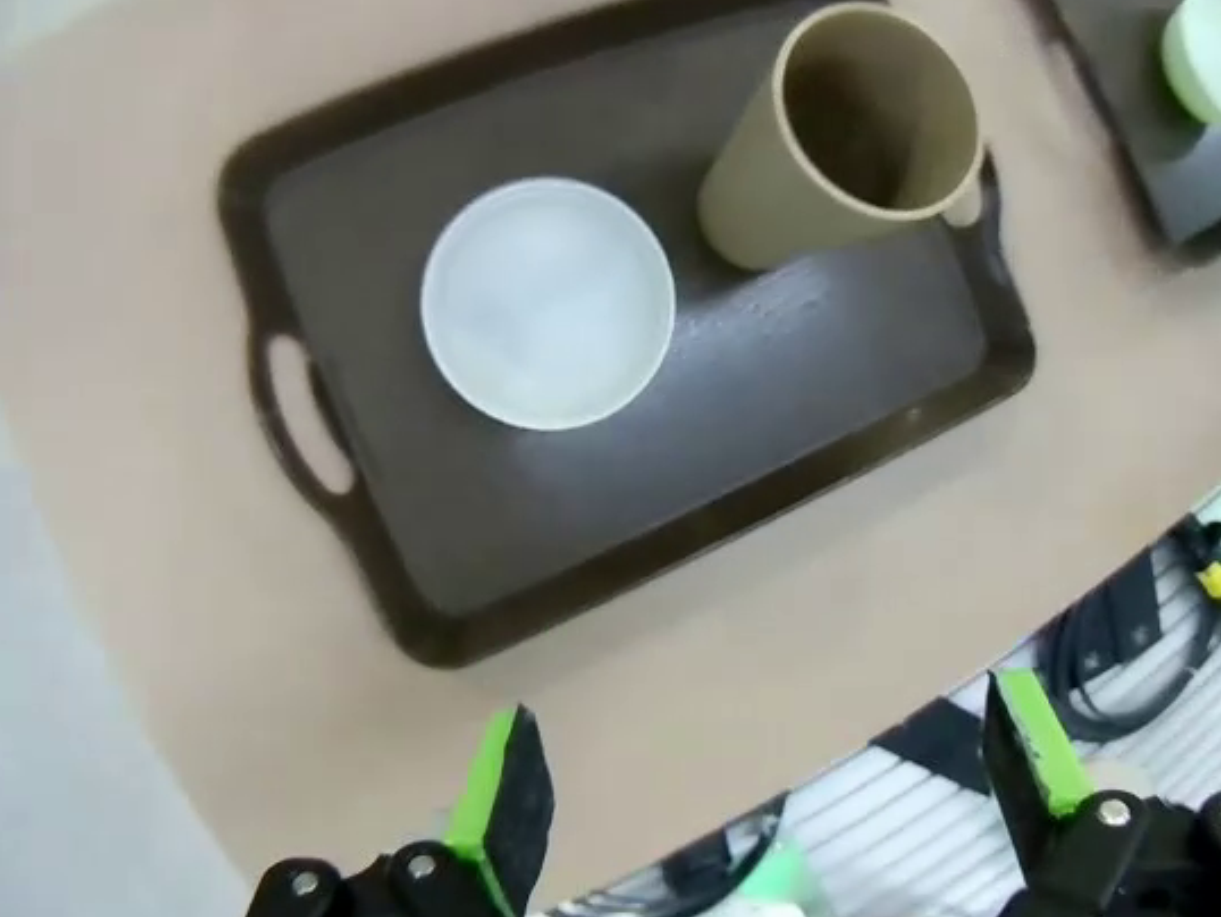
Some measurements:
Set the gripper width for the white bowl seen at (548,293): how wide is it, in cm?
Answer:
approx. 12.4 centimeters
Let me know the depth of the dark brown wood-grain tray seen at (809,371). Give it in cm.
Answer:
approx. 46.8 centimeters
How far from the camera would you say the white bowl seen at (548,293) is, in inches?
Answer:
approx. 15.7 inches
